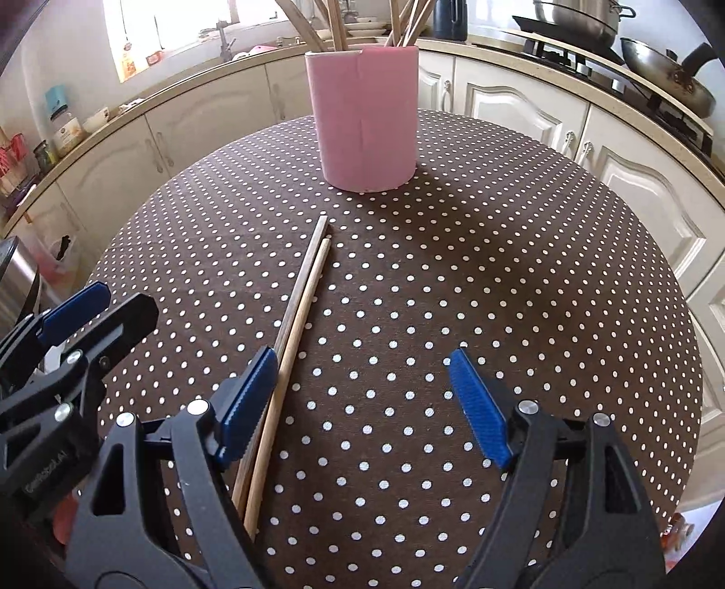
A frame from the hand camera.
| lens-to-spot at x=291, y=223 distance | 0.19 meters |
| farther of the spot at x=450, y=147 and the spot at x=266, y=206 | the spot at x=450, y=147 |
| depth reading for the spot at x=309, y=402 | 0.12 meters |
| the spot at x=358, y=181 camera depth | 0.20 meters |
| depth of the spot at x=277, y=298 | 0.15 meters |
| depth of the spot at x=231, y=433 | 0.07 meters |
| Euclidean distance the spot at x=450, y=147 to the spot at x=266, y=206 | 0.19 meters |
